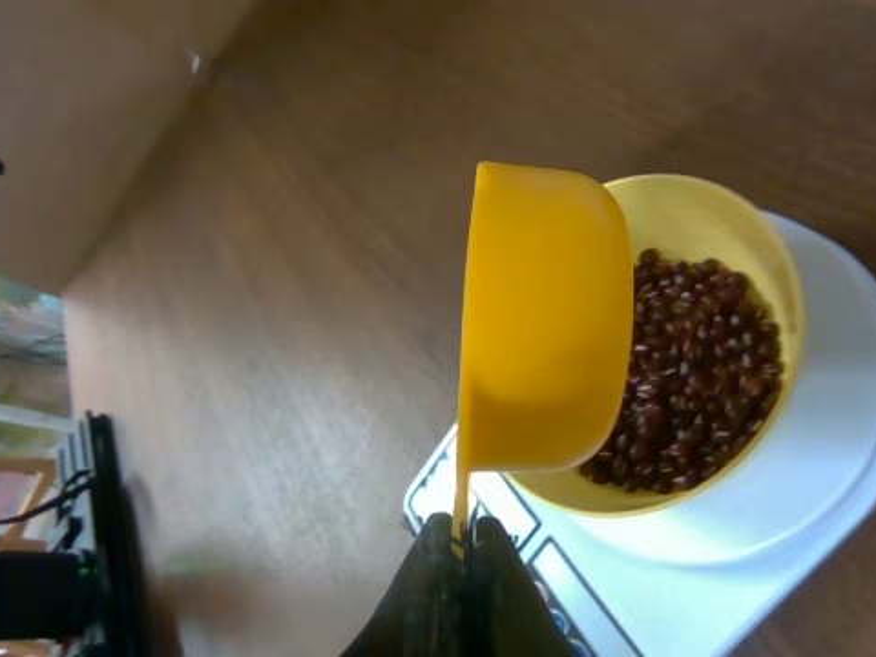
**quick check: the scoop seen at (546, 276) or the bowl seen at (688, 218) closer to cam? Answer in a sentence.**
Of the scoop seen at (546, 276) and the bowl seen at (688, 218), the shallower in depth is the scoop.

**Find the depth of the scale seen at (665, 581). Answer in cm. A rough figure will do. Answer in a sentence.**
The scale seen at (665, 581) has a depth from the camera of 22 cm.

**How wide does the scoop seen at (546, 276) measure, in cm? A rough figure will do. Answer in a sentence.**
From the image, the width of the scoop seen at (546, 276) is estimated at 3 cm.

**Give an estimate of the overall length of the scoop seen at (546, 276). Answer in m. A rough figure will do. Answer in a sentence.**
Lengthwise, the scoop seen at (546, 276) comes in at around 0.06 m.

